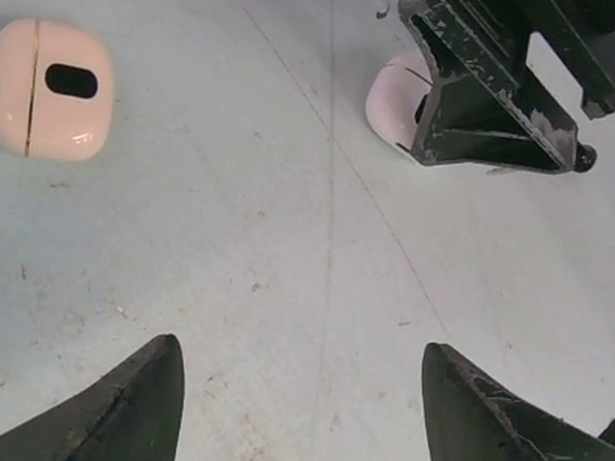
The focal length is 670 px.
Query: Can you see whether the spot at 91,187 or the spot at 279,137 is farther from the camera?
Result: the spot at 279,137
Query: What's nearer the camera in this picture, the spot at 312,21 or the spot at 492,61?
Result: the spot at 492,61
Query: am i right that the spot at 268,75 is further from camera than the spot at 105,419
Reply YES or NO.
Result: YES
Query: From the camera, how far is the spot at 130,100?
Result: about 287 mm
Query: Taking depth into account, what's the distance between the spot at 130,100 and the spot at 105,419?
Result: about 211 mm
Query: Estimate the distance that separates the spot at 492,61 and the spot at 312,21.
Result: about 128 mm
